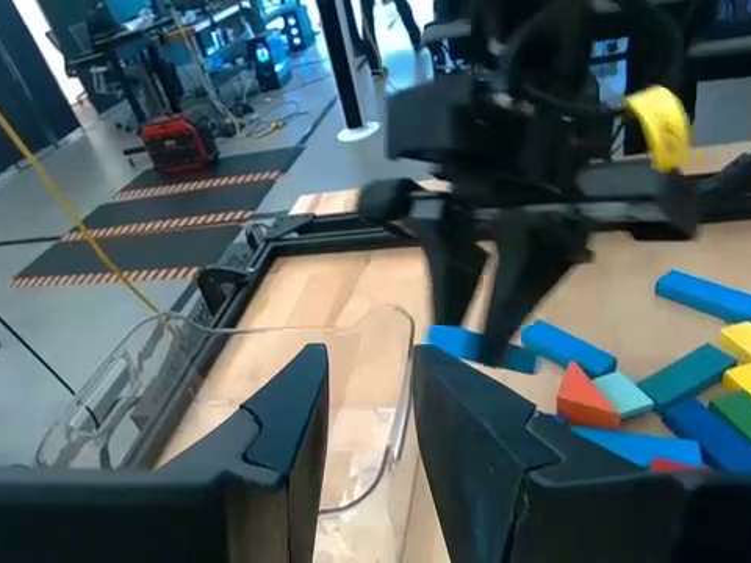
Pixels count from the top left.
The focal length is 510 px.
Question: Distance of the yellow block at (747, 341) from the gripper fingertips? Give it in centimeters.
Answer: 39.9

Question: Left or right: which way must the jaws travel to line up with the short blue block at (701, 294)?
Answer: right

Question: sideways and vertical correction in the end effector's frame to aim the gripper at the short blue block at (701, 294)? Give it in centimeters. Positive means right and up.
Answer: (30.3, -9.4)

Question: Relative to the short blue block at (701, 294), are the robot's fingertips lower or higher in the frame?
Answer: lower

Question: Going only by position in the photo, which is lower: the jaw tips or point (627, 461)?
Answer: point (627, 461)

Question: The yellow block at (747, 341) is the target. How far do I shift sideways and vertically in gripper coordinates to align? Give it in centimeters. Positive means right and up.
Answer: (30.1, -10.9)

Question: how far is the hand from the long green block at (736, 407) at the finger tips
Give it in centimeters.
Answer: 35.1

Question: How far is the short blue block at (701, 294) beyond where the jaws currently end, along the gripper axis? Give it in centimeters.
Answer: 29.6

